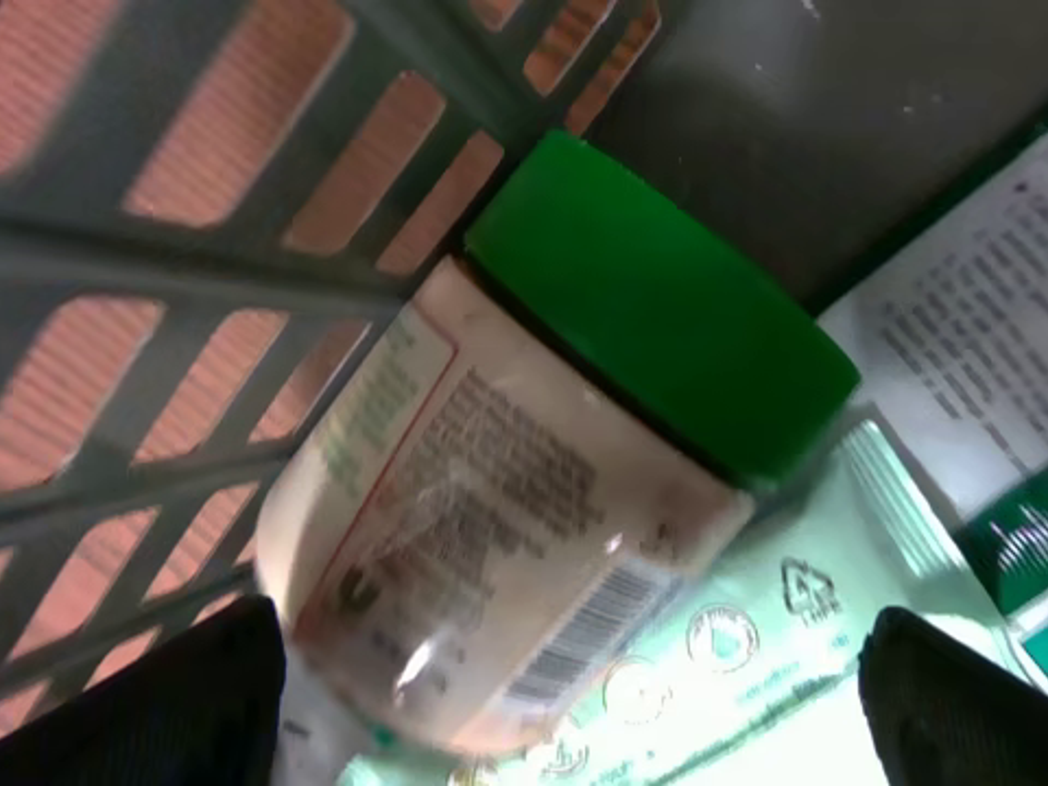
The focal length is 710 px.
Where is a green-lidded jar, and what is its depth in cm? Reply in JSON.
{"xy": [599, 385], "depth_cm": 9.4}
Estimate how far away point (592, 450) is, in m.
0.092
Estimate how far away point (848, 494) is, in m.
0.129
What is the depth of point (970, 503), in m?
0.139
